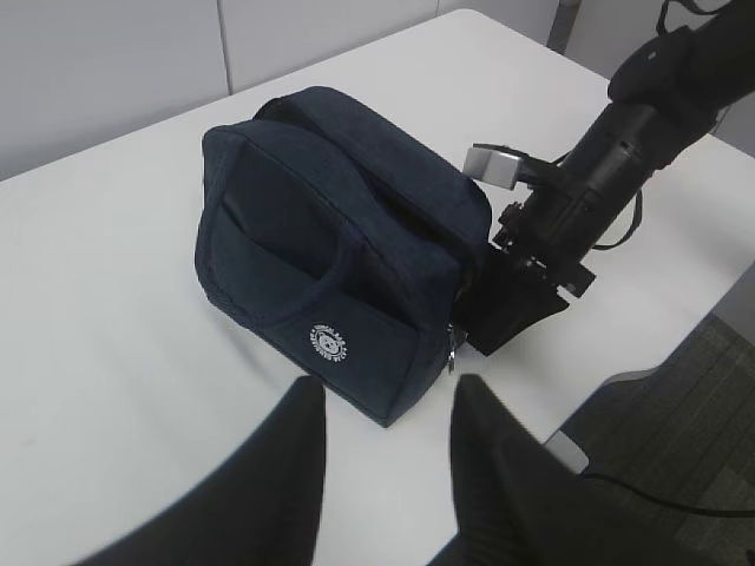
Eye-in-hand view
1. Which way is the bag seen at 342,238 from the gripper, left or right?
Left
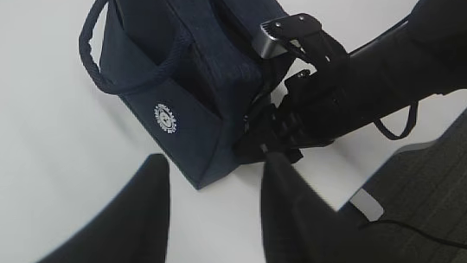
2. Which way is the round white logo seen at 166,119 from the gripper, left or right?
Left
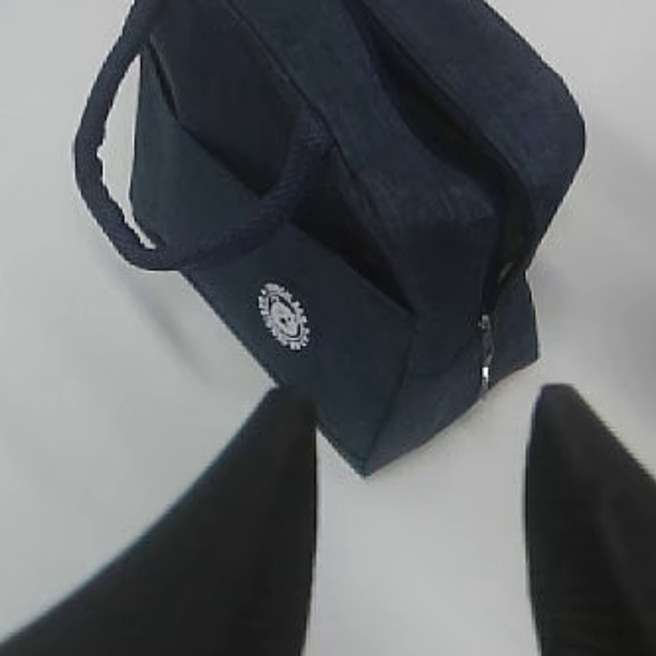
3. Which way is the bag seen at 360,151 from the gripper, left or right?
Left
